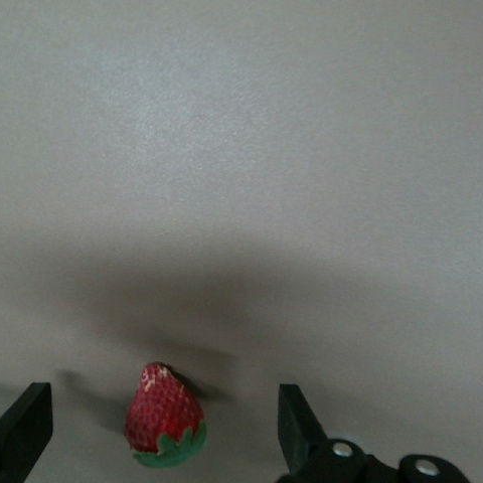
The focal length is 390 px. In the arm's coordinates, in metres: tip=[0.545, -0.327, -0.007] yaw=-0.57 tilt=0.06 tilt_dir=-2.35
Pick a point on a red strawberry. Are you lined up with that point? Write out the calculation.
Red strawberry: at (165, 432)
Going straight down, the gripper lands at: (165, 393)
Error right in the picture ≈ 0.001 m
Error up in the picture ≈ -0.004 m
Picture right, in the arm's axes = (cos(yaw), sin(yaw)) = (cos(-0.57), sin(-0.57)) = (0.842, -0.540)
Picture up, in the arm's axes = (-sin(yaw), cos(yaw)) = (0.540, 0.842)
Move = error right × picture right + error up × picture up = 0.001 × (0.842, -0.540) + (-0.004) × (0.540, 0.842) = (-0.001, -0.004) m
New position = tip + move = (0.545, -0.327) + (-0.001, -0.004) = (0.544, -0.331) m
Distance to move = √((-0.001)² + (-0.004)²) = 0.004 m
Lined up (within 0.02 m)? 0.004 < 0.02, so yes
